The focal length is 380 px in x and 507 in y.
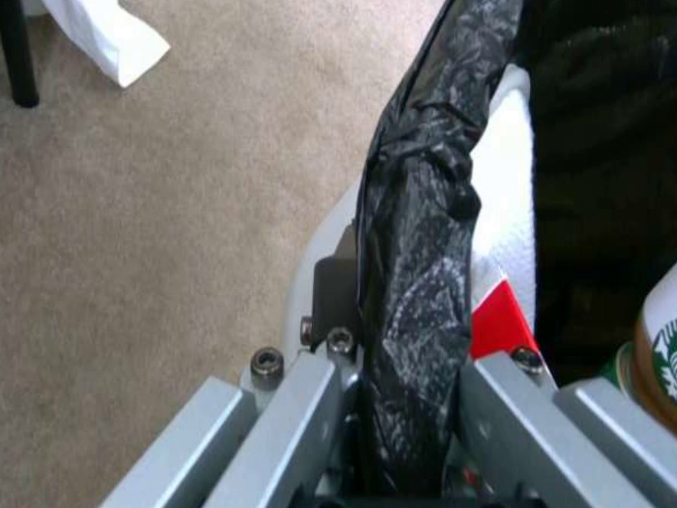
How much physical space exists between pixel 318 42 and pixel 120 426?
627 mm

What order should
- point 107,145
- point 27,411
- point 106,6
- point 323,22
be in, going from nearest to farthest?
point 27,411 < point 106,6 < point 107,145 < point 323,22

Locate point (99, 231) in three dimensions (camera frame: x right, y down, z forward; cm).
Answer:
(-29.1, -2.1, 45.2)

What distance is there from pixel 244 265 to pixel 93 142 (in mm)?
227

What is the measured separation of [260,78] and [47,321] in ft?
1.404

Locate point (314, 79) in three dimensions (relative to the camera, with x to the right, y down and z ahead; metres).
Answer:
(-0.047, -0.256, 0.731)

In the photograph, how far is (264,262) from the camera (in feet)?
1.822

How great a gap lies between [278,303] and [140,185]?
8.70 inches

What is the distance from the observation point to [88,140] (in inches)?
18.81

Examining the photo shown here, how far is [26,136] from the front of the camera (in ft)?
1.451

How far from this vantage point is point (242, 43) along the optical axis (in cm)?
66.4

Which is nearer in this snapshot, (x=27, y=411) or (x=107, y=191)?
(x=27, y=411)

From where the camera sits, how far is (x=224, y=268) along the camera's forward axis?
20.45 inches

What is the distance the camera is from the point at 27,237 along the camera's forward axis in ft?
1.352

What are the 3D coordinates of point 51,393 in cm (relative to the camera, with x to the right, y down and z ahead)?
(-29.6, 10.8, 38.1)

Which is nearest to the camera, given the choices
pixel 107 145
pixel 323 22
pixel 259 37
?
pixel 107 145

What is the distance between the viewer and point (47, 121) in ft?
1.511

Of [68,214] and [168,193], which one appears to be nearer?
[68,214]

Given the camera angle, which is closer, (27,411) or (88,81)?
(27,411)

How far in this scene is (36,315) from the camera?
0.395 meters

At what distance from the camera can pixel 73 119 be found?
0.477m

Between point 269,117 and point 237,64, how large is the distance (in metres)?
0.089

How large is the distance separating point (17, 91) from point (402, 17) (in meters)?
0.836
